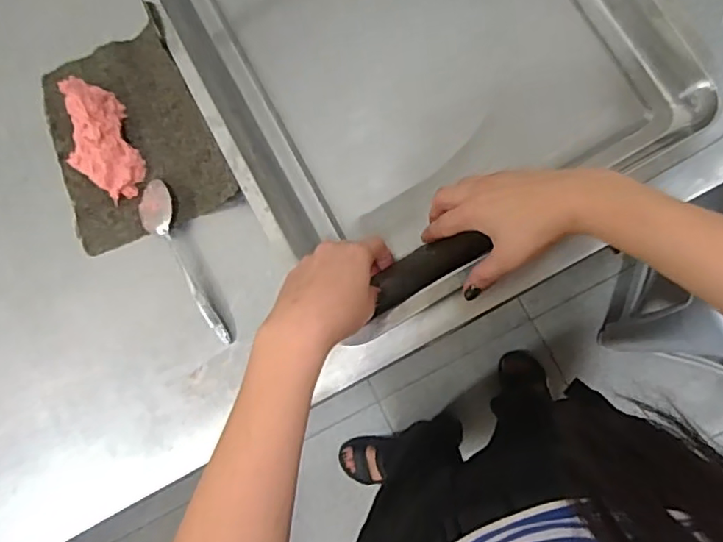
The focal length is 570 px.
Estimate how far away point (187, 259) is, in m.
0.524
